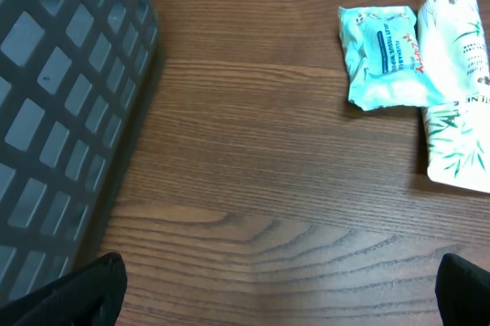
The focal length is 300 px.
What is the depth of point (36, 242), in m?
0.168
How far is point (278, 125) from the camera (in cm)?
28.0
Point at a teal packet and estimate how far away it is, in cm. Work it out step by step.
Position in the image: (389, 80)
Edges: (346, 62), (419, 52)
Span in the image = sqrt((419 - 346)**2 + (62 - 52)**2) = 74 px
Actual span ~ 6.5 cm
Distance = focal length * actual span / span in the image = 300 * 6.5 / 74 = 26.4 cm
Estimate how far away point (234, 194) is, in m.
0.256
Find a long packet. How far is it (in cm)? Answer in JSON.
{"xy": [467, 165], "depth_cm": 22.5}
